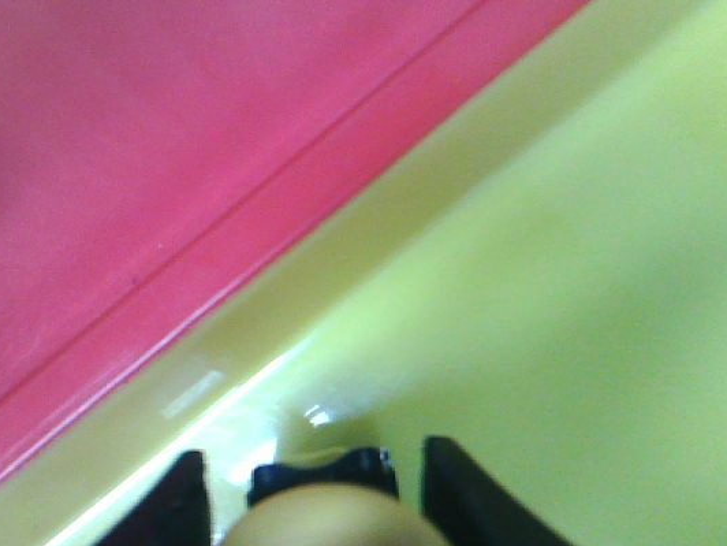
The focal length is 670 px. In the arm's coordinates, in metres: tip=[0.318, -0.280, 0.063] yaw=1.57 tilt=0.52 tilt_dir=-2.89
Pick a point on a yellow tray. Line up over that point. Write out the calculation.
Yellow tray: pixel (530, 294)
Where the gripper would land: (327, 497)
Gap right in the picture ~ 0.043 m
Gap up in the picture ~ 0.041 m
Picture right, in the arm's axes = (cos(yaw), sin(yaw)) = (cos(1.57), sin(1.57)) = (0.001, 1.000)
Picture up, in the arm's axes = (-sin(yaw), cos(yaw)) = (-1.000, 0.001)
Move = gap right * picture right + gap up * picture up = 0.043 * (0.001, 1.000) + 0.041 * (-1.000, 0.001) = (-0.041, 0.043) m
New position = tip + move = (0.318, -0.280) + (-0.041, 0.043) = (0.277, -0.237) m
Length of the move = sqrt((-0.041)**2 + 0.043**2) = 0.059 m
Lined up before moving (within 0.02 m)? 0.059 >= 0.02, so no
